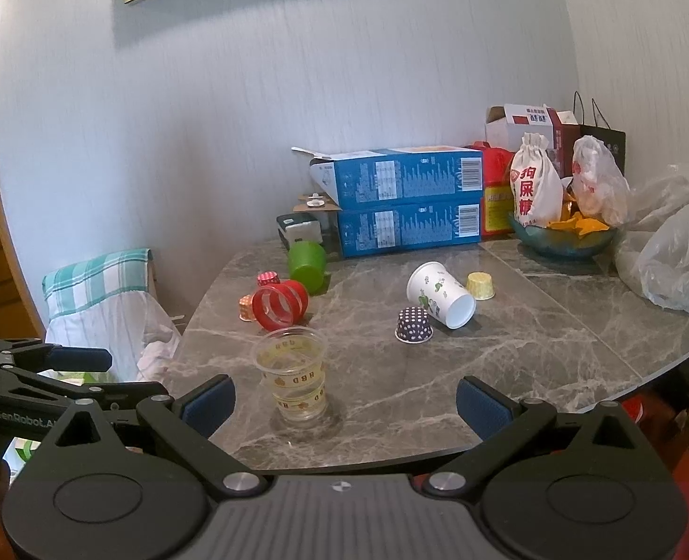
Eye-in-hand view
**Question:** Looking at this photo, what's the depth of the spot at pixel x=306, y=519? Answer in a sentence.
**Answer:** In this image, the depth of the spot at pixel x=306, y=519 is roughly 4.5 centimeters.

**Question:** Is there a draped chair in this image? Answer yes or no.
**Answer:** yes

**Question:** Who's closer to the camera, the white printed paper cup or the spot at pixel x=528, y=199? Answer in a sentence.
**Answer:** Of the two, the white printed paper cup and the spot at pixel x=528, y=199, the one nearest the camera is the white printed paper cup.

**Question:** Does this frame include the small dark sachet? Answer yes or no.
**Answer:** no

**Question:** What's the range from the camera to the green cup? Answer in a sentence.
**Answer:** As far as I can tell, the green cup is 57.5 centimeters from the camera.

